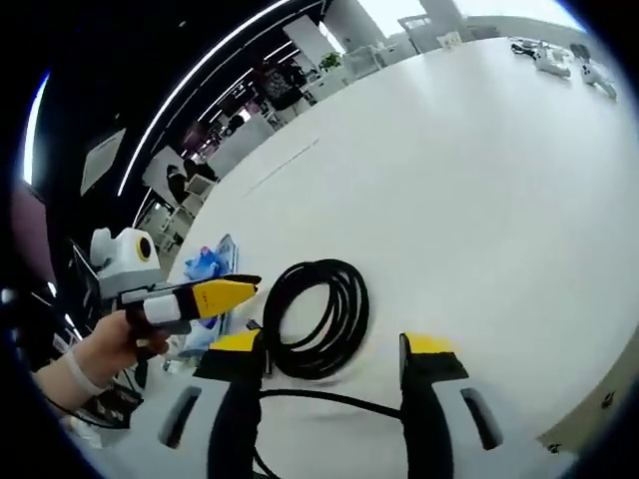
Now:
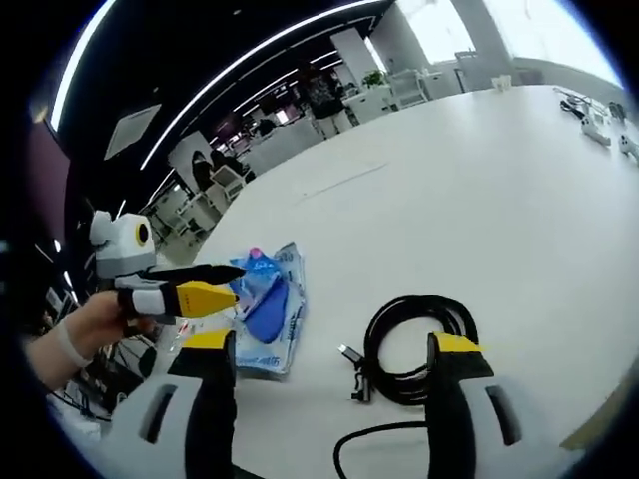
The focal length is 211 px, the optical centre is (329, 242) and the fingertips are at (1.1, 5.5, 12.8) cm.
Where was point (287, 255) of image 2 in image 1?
[225, 246]
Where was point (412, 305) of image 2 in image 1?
[308, 273]
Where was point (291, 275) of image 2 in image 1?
[228, 264]
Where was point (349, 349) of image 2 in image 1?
[252, 322]
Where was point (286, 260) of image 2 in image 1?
[224, 251]
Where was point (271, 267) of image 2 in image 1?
[213, 260]
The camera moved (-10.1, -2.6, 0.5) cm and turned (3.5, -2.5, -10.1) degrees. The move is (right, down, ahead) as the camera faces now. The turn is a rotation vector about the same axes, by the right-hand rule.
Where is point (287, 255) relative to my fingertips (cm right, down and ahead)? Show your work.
Same point in image 1: (225, 246)
Lens distortion: too large to triangulate
Estimated depth ≈ 34.8 cm
Right of the camera ≈ -7.1 cm
Down from the camera ≈ 2.3 cm
Offset = (right, down, depth) − fingertips = (-7.1, 2.3, 34.8) − (1.1, 5.5, 12.8) = (-8.2, -3.2, 22.0) cm
Would the fingertips close on that exact spot? no
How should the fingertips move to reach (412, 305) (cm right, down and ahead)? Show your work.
Same point in image 1: (308, 273)
Lens distortion: too large to triangulate
Estimated depth ≈ 19.3 cm
Right of the camera ≈ 8.3 cm
Down from the camera ≈ 6.4 cm
Offset = (right, down, depth) − fingertips = (8.3, 6.4, 19.3) − (1.1, 5.5, 12.8) = (7.2, 0.9, 6.5) cm
Would the fingertips close on that exact spot? no
